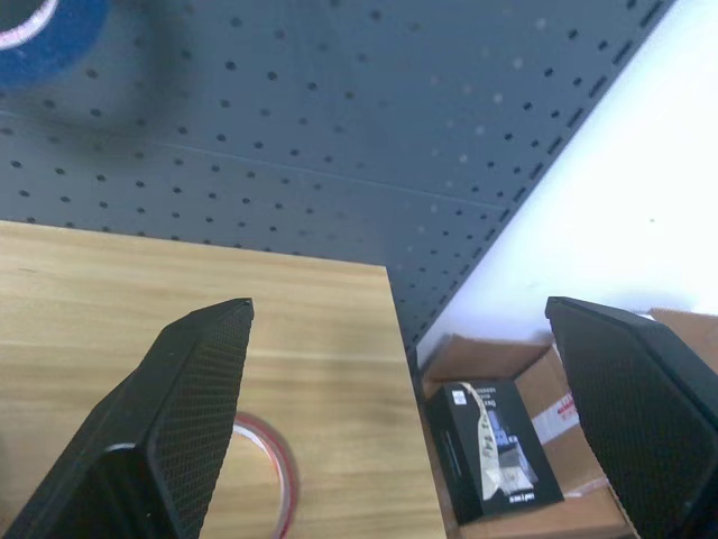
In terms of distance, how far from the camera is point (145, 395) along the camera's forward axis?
0.064 metres

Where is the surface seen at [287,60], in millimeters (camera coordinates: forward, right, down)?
(257, -38, -121)

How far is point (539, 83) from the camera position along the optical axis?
28.7cm

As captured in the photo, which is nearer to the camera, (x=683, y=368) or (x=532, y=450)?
(x=683, y=368)

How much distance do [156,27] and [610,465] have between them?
0.902ft

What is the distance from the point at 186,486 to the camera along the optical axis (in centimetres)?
6.7

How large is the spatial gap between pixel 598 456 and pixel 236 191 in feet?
0.985

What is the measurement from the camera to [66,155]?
0.295 meters

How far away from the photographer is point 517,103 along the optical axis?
298 mm

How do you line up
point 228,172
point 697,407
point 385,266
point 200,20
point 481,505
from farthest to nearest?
point 481,505, point 385,266, point 228,172, point 200,20, point 697,407

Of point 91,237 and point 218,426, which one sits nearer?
point 218,426

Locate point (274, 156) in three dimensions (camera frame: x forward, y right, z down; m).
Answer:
(0.312, -0.055, -0.079)

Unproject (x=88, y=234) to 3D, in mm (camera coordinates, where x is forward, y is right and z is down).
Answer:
(345, -208, -27)

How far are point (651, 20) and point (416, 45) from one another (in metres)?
0.141

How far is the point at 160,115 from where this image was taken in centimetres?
27.5

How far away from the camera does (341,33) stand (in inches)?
9.74

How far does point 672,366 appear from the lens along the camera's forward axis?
0.067 metres

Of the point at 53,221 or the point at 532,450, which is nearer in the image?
the point at 53,221

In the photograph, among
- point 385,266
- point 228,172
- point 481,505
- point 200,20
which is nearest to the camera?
point 200,20

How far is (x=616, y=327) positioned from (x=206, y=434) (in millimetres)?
73

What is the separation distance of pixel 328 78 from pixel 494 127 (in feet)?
0.405

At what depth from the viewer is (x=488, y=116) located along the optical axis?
30.1cm

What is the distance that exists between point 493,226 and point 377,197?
11.8cm
